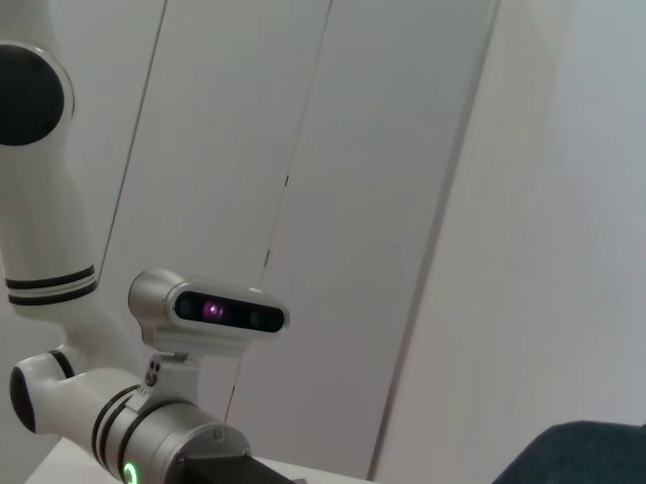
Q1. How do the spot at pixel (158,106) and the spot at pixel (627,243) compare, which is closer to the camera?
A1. Looks like the spot at pixel (627,243).

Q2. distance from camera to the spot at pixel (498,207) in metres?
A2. About 1.15 metres from the camera.

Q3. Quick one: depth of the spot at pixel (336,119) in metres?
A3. 1.45 metres from the camera.

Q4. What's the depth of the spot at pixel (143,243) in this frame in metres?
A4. I'd say 1.44 metres.

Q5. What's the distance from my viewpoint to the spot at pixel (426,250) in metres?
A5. Close to 1.47 metres.

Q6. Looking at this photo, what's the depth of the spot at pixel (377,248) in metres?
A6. 1.47 metres or so.

